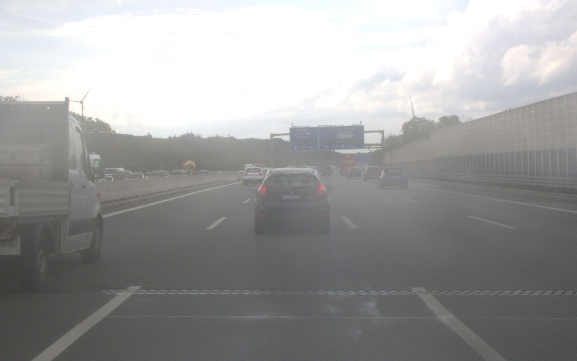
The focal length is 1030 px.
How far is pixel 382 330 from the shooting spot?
372 inches

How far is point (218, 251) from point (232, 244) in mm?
1664

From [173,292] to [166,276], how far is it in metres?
1.75

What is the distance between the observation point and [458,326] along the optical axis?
9744 millimetres

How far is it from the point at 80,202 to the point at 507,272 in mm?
5996

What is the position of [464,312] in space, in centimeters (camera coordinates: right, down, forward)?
(185, 140, 1073)

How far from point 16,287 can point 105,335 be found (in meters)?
2.21

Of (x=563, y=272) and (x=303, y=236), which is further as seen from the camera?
(x=303, y=236)

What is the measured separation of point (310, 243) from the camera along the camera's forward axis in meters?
19.6

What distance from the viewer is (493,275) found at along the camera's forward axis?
14149mm

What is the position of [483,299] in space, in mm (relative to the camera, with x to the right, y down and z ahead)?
(2229, 1383, 11671)

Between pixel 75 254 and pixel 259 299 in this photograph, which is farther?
pixel 75 254

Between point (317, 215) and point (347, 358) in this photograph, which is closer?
point (347, 358)

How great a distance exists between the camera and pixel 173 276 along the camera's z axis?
1399 centimetres

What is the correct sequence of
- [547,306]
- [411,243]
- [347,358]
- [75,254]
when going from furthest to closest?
[411,243], [75,254], [547,306], [347,358]

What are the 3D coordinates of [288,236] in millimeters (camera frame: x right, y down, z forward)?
(48, 1231, 21242)

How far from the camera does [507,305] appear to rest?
36.4 feet

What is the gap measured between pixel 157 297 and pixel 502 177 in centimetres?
6438

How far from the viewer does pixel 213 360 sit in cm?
803

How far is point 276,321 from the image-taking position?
9849 mm

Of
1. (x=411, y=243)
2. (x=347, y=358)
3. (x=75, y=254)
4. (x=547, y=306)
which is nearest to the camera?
(x=347, y=358)

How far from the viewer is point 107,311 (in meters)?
10.6

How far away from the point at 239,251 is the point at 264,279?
4492mm
